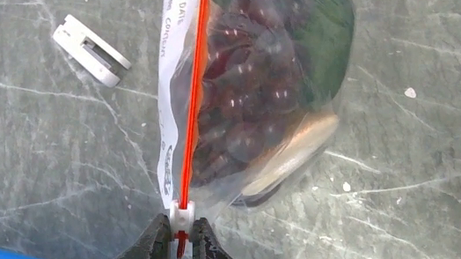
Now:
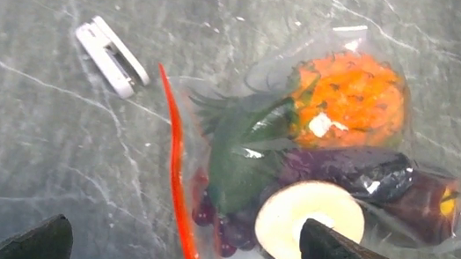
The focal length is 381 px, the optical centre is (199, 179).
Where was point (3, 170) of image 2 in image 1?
[28, 180]
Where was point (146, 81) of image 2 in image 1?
[127, 65]
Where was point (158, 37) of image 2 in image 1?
[129, 17]
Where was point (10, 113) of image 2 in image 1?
[20, 127]
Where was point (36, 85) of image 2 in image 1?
[35, 96]
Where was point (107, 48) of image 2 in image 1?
[84, 43]
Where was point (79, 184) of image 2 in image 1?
[93, 176]
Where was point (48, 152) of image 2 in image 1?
[61, 154]
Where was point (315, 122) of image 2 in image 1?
hidden
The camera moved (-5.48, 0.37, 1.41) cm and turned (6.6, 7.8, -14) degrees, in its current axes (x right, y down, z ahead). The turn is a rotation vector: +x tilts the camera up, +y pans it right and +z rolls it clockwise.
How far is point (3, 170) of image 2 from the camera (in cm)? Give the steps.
Same point in image 1: (28, 180)
Lens distortion: small
Without the rotation = (28, 180) rotated by (-6.6, -7.8, 14) degrees = (-39, 174)
Parallax in x = -39 - 3 = -42 px
Pixels from centre = -39 - 199 = -238 px
Depth = (focal length * move right - pixels from centre * move ahead) / parallax = (381 * (-5.48) - (-238) * 1.41) / (-42) = (-2087.88 - (-335.58)) / (-42) = -1752.3 / (-42) = 41.7 cm
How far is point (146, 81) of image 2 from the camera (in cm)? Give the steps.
Same point in image 1: (127, 65)
Lens distortion: small
Without the rotation = (127, 65) rotated by (-6.6, -7.8, 14) degrees = (100, 88)
Parallax in x = 100 - 146 = -46 px
Pixels from centre = 100 - 199 = -99 px
Depth = (focal length * move right - pixels from centre * move ahead) / parallax = (381 * (-5.48) - (-99) * 1.41) / (-46) = (-2087.88 - (-139.59)) / (-46) = -1948.29 / (-46) = 42.4 cm
